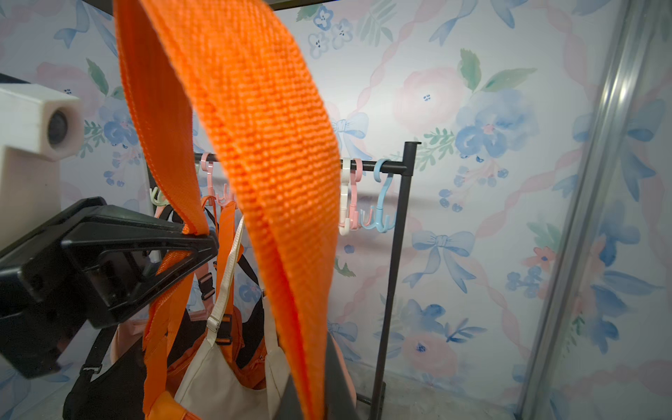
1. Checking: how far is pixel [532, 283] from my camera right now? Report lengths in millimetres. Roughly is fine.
Around 556 millimetres
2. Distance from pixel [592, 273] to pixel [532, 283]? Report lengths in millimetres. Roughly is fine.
Around 107 millimetres
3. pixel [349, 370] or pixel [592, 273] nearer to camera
Pixel [592, 273]
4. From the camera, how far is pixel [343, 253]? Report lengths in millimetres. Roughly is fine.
Around 702 millimetres
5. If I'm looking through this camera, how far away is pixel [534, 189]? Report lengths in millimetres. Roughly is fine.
Around 521 millimetres
